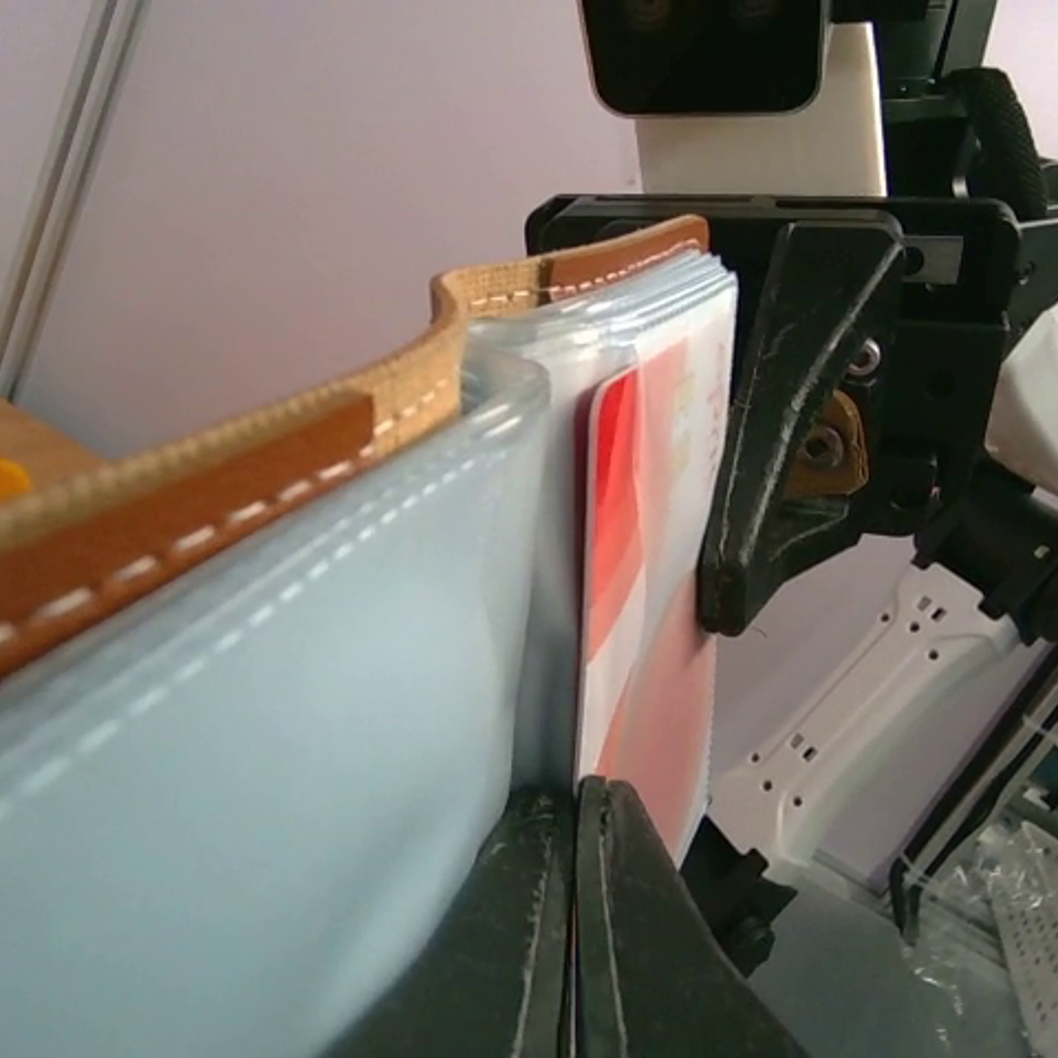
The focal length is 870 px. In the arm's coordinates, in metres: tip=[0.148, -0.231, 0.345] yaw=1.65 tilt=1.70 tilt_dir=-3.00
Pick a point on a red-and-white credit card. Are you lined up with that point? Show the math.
Red-and-white credit card: at (640, 596)
Going straight down, the gripper lands at: (574, 828)
Error right in the image ≈ -0.004 m
Error up in the image ≈ 0.010 m
Image right, in the arm's axes = (cos(yaw), sin(yaw)) = (cos(1.65), sin(1.65)) = (-0.079, 0.997)
Image up, in the arm's axes = (-sin(yaw), cos(yaw)) = (-0.997, -0.079)
Move = error right * image right + error up * image up = -0.004 * (-0.079, 0.997) + 0.010 * (-0.997, -0.079) = (-0.010, -0.005) m
Goal = tip + move = (0.148, -0.231) + (-0.010, -0.005) = (0.138, -0.236) m
Distance to move = sqrt((-0.010)^2 + (-0.005)^2) = 0.011 m
Lined up (within 0.02 m)? 0.011 < 0.02, so yes
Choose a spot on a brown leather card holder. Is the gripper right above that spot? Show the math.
Brown leather card holder: at (157, 508)
Going straight down, the gripper lands at: (574, 828)
Error right in the image ≈ -0.043 m
Error up in the image ≈ -0.034 m (measured parallel to the ground, though from here the point appears above the landing spot)
Image right, in the arm's axes = (cos(yaw), sin(yaw)) = (cos(1.65), sin(1.65)) = (-0.079, 0.997)
Image up, in the arm's axes = (-sin(yaw), cos(yaw)) = (-0.997, -0.079)
Move = error right * image right + error up * image up = -0.043 * (-0.079, 0.997) + (-0.034) * (-0.997, -0.079) = (0.037, -0.040) m
Goal = tip + move = (0.148, -0.231) + (0.037, -0.040) = (0.185, -0.271) m
Distance to move = sqrt(0.037^2 + (-0.040)^2) = 0.054 m
Lined up (within 0.02 m)? 0.054 >= 0.02, so no
